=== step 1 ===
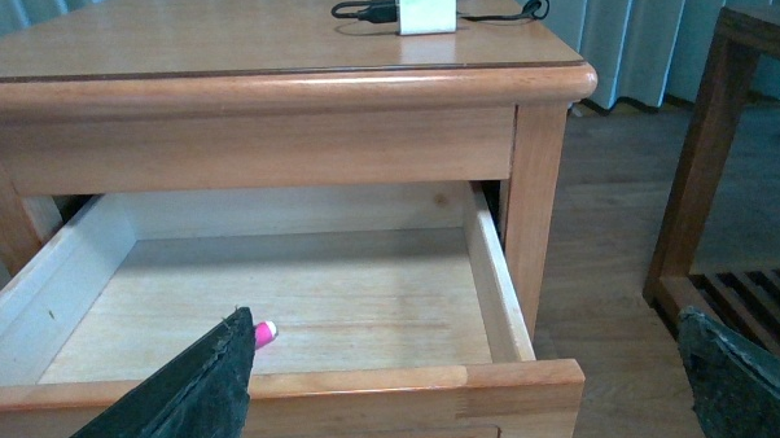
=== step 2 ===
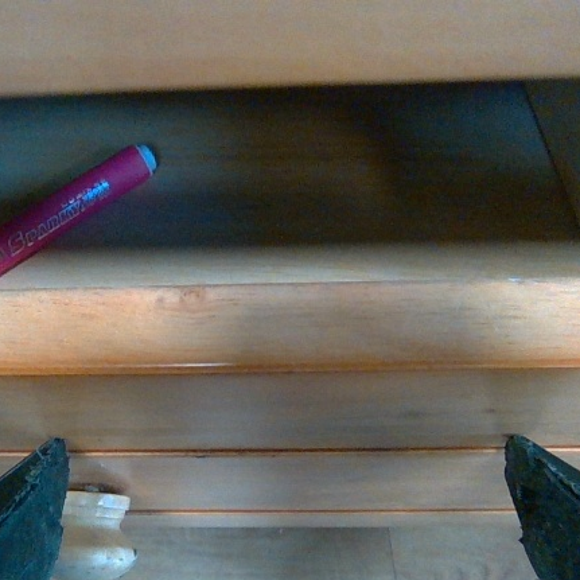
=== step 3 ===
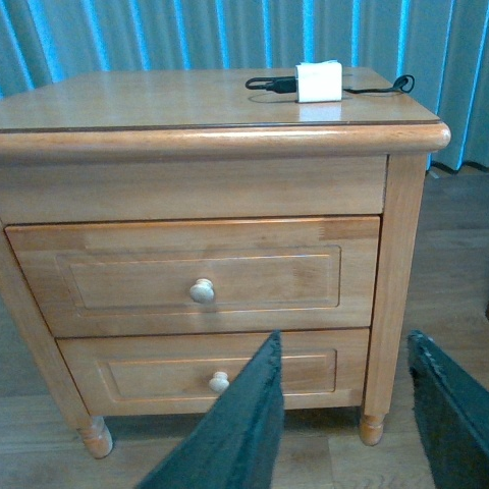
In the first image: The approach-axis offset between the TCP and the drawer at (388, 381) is 92 mm.
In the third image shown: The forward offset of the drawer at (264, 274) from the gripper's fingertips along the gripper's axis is 285 mm.
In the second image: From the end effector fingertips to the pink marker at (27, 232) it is 159 mm.
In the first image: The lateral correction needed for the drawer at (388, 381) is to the left.
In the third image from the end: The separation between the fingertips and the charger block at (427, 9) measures 372 mm.
